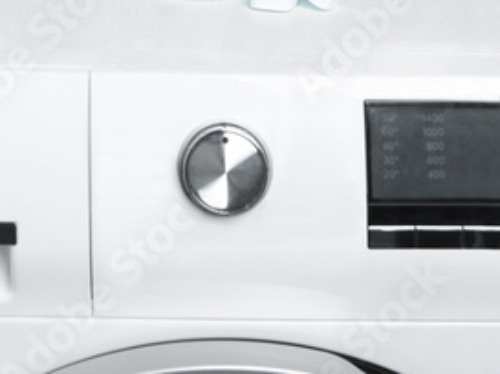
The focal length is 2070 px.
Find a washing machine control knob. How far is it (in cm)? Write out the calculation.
Location: (224, 169)
Opposite edges: (189, 140), (260, 198)
Apparent span = sqrt((260 - 189)**2 + (198 - 140)**2) = 92 px
Physical span ~ 5.6 cm
Depth = focal length * physical span / apparent span = 2070 * 5.6 / 92 = 126.0 cm
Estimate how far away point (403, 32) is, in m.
1.33
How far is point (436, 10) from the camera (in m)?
1.38
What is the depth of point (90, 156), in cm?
127.1
